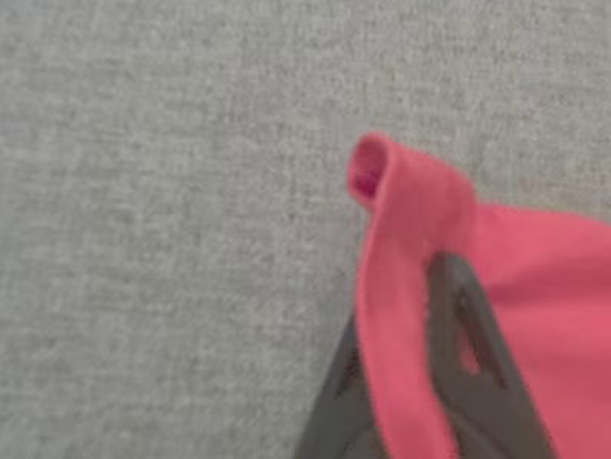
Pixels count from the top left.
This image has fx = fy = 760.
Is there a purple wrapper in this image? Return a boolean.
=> false
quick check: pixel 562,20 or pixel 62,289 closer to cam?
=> pixel 62,289
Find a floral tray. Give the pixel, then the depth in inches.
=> not in this picture
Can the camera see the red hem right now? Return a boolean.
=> true
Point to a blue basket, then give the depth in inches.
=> no blue basket in view
